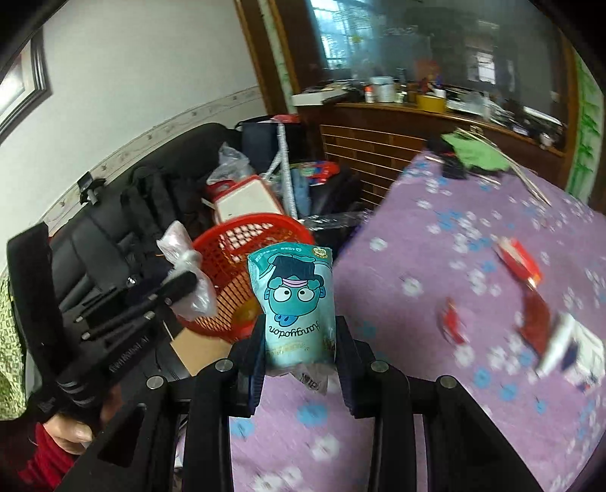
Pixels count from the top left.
- pixel (257,328) depth (from camera) (inches): 4.0
- depth at pixel (365,276) (inches): 11.1
- camera depth of pixel (178,184) (inches): 27.7
- depth margin pixel (263,127) over pixel (408,382) (inches): 34.0
- distance from pixel (178,184) to pixel (365,276) (inches): 28.1
- range to pixel (358,421) (inches): 6.7
- pixel (160,131) camera range (inches): 37.7
